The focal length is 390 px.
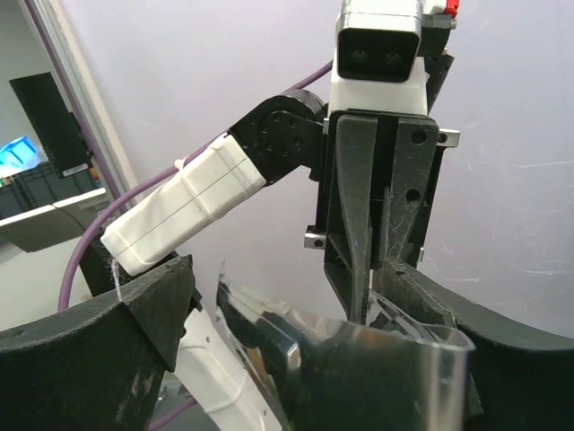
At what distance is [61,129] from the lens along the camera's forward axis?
0.782 m

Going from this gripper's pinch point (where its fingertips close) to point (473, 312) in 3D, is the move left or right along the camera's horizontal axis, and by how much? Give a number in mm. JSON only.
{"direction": "right", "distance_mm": 44}

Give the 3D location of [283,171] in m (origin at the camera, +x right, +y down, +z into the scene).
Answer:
(-0.002, -0.035, 0.313)

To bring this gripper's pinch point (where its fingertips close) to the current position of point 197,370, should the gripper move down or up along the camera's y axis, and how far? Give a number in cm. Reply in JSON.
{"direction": "down", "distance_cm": 15.1}

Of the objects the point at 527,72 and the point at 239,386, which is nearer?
the point at 239,386

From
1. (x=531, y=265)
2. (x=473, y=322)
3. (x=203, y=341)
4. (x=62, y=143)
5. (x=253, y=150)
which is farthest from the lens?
(x=62, y=143)

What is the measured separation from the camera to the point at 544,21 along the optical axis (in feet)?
1.698

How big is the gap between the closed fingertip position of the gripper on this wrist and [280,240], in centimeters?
57.5

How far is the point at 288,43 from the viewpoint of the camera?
60.0 cm

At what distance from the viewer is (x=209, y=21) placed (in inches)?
24.16

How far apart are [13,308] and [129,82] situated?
203.8 centimetres

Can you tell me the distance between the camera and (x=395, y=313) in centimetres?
12.2

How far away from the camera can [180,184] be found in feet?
1.132

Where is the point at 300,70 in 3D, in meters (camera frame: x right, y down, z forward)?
(0.021, -0.227, 0.610)

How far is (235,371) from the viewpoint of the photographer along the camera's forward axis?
45.5 centimetres

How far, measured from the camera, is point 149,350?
0.107m

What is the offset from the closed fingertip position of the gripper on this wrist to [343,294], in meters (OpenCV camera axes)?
(0.034, 0.027, 0.076)

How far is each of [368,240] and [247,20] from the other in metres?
0.517

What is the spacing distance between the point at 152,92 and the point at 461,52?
0.500 metres

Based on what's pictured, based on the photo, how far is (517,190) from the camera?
604 millimetres

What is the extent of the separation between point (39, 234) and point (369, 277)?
0.963 meters

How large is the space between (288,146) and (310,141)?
0.018m

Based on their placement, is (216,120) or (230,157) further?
(216,120)

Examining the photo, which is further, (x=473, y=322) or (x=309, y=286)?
(x=309, y=286)

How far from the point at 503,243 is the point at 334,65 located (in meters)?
0.552

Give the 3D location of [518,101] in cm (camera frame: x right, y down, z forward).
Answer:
(34.3, -16.8, 55.8)

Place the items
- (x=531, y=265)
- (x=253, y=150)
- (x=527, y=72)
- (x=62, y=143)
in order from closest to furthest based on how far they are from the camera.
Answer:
(x=253, y=150) → (x=527, y=72) → (x=531, y=265) → (x=62, y=143)
